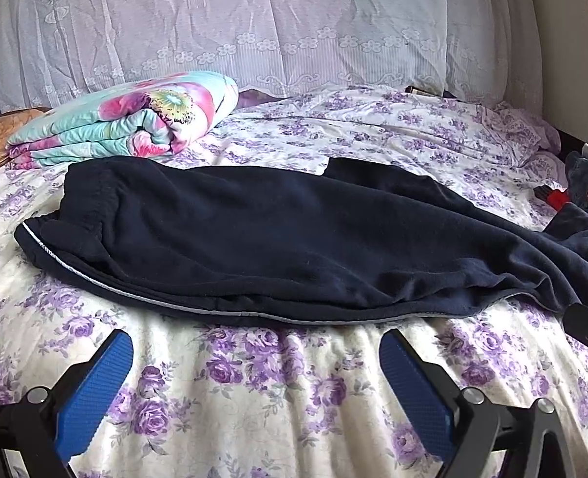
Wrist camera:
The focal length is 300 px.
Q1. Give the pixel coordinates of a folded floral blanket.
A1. (131,125)

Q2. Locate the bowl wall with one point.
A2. The camera can't see the bowl wall from here.

